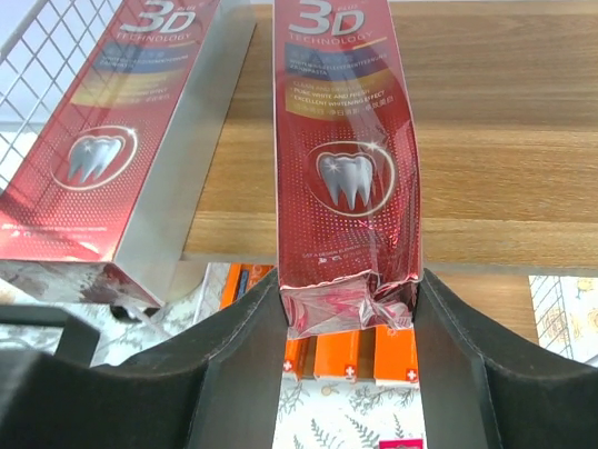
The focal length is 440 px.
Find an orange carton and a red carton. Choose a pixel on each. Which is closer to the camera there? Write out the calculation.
Orange carton: pixel (337, 350), depth ≈ 36.5 cm
Red carton: pixel (347, 150), depth ≈ 15.1 cm
Comparison: 15.1 < 36.5
Closer to the camera: red carton
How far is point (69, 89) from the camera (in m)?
0.193
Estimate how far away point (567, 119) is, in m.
0.218
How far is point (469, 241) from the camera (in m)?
0.185
